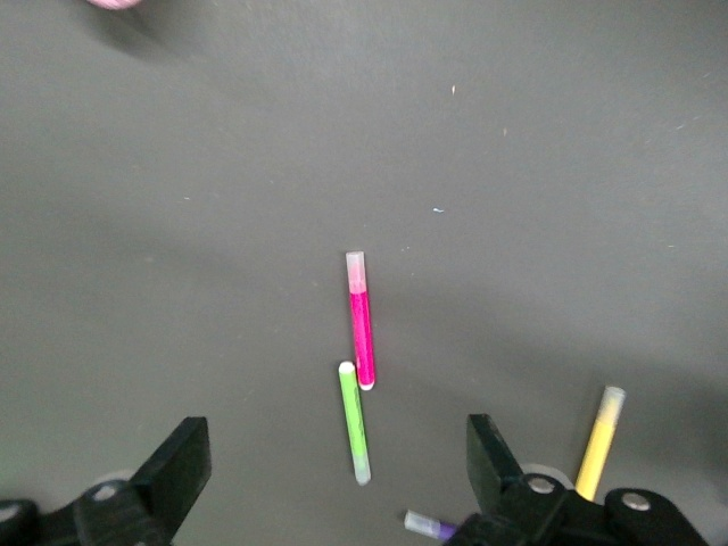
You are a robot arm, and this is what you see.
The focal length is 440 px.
Q: gripper pushed 60cm where it points... still short of the pink marker at 355,258? Reply YES or NO.
A: NO
